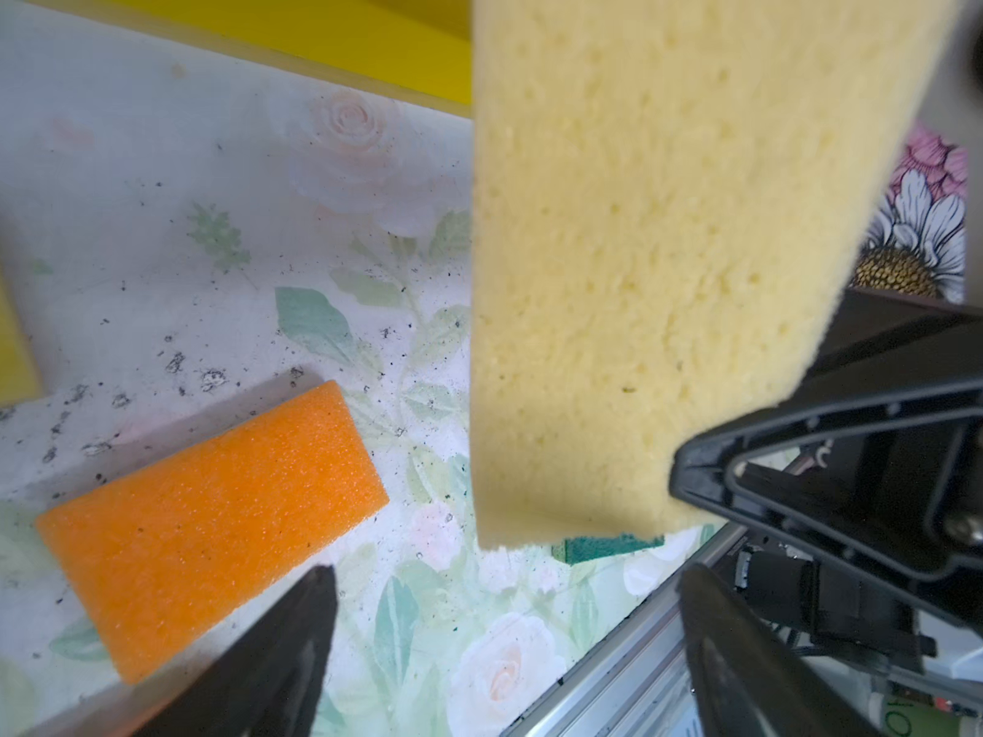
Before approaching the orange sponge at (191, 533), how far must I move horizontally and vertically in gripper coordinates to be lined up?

0.134 metres to the left, 0.055 metres down.

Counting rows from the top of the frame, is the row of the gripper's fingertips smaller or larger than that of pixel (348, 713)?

Smaller.

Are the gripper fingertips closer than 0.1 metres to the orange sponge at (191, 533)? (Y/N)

N.

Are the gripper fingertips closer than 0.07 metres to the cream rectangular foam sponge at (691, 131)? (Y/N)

N.

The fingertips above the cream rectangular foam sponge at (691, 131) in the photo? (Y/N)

N.

